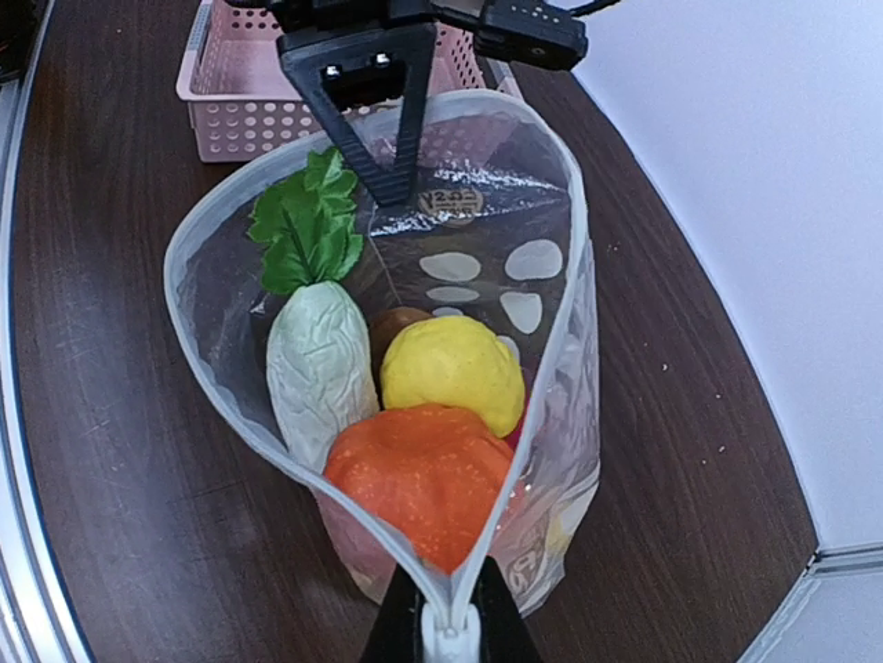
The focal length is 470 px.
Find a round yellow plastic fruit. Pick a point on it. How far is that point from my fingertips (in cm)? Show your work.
Where the fingertips would meet: at (455, 579), depth ≈ 9.2 cm
Round yellow plastic fruit: at (451, 362), depth ≈ 20.2 cm
Ahead = object depth - fingertip depth = 20.2 - 9.2 = 11.0 cm
Right of the fingertips ≈ 0.0 cm
Down from the fingertips ≈ -4.0 cm
Straight-line distance = √(ahead² + right² + down²) = √(11.0² + 0.0² + (-4.0)²) = 11.7 cm
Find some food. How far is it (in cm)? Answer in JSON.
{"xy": [320, 383], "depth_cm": 18.4}
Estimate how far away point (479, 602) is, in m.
0.073
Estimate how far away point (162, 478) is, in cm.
25.4
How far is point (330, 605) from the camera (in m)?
0.260
